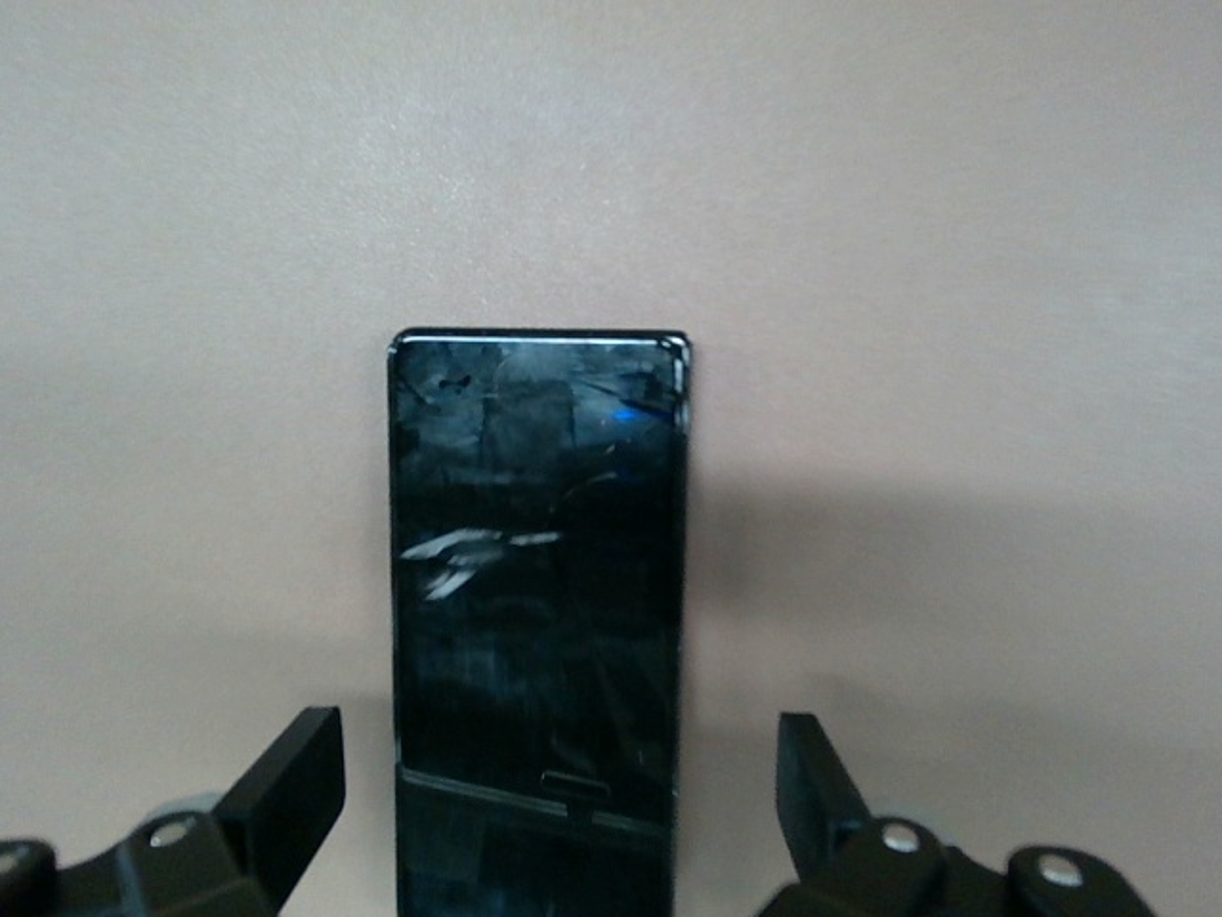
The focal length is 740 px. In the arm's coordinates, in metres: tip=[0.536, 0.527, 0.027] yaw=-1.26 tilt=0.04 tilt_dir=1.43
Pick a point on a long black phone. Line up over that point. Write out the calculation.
Long black phone: pixel (539, 574)
Going straight down, the gripper lands at: (574, 693)
Error right in the picture: about -0.008 m
Error up in the picture: about 0.031 m
Picture right, in the arm's axes = (cos(yaw), sin(yaw)) = (cos(-1.26), sin(-1.26)) = (0.306, -0.952)
Picture up, in the arm's axes = (-sin(yaw), cos(yaw)) = (0.952, 0.306)
Move = error right * picture right + error up * picture up = -0.008 * (0.306, -0.952) + 0.031 * (0.952, 0.306) = (0.027, 0.017) m
Target = tip + move = (0.536, 0.527) + (0.027, 0.017) = (0.563, 0.544) m
Length of the move = sqrt(0.027^2 + 0.017^2) = 0.032 m
Lined up already (within 0.02 m)? 0.032 >= 0.02, so no
